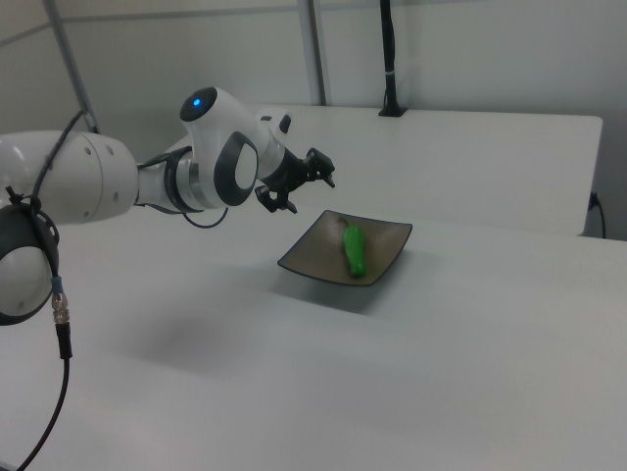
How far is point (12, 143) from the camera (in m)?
0.614
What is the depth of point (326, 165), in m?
1.087
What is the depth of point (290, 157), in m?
1.039
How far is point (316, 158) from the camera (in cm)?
106.4
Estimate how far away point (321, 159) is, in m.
1.076
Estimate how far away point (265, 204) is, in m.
1.119
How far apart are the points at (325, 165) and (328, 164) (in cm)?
0.7
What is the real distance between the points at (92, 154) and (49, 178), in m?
0.062
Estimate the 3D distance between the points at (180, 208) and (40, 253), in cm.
37.7
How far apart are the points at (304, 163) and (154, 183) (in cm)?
28.3
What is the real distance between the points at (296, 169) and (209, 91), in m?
0.226
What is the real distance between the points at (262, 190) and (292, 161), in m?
0.095
